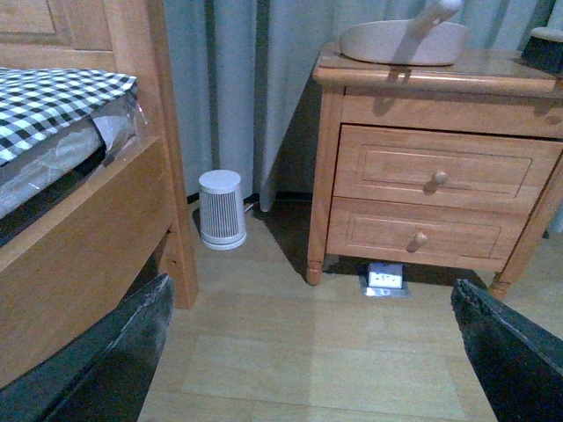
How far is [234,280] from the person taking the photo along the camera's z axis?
86.7cm

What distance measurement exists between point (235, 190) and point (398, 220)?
0.397 m

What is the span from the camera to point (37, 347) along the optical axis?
308mm

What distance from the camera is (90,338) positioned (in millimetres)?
74

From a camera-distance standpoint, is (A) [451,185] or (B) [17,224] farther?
(A) [451,185]

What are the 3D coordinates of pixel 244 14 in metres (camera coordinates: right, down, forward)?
(-0.084, -0.471, 0.814)

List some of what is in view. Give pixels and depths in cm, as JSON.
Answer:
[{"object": "bench", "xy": [422, 83], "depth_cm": 56.5}, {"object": "bed", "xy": [80, 229], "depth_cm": 36.5}]

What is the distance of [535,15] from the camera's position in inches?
29.22

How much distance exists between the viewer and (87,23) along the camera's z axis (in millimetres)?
496

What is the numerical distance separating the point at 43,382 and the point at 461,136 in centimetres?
68.6

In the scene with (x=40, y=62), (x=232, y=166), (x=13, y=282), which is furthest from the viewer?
(x=232, y=166)

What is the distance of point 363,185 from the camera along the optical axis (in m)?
0.696

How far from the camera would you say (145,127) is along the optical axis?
1.807 feet

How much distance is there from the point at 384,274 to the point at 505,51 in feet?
1.894

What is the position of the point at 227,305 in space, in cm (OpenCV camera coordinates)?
(-12.2, 20.4, 79.9)

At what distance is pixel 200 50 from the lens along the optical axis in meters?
0.876

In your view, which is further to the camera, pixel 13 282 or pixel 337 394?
pixel 337 394

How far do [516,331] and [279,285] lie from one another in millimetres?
790
